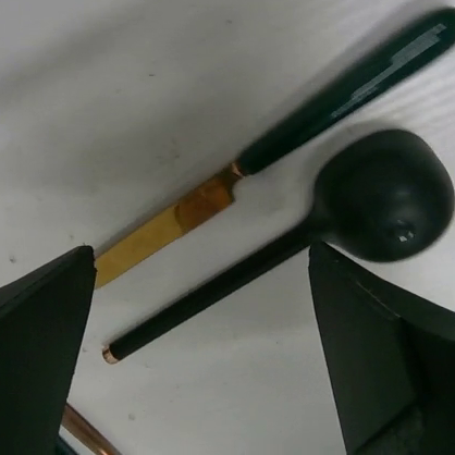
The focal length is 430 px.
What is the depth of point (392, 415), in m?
0.078
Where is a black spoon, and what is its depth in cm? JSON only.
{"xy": [382, 205], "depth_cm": 14.1}
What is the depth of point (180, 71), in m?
0.143
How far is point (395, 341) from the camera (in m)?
0.076
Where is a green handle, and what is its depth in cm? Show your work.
Position in the image: (414, 47)
Endpoints: (340, 76), (361, 107)
Size in pixels = √((361 - 340)² + (107 - 76)²) = 37 px
Physical size ≈ 1.2 cm
Distance from the camera = focal length · physical size / size in pixels = 430 · 1.2 / 37 = 13.9 cm
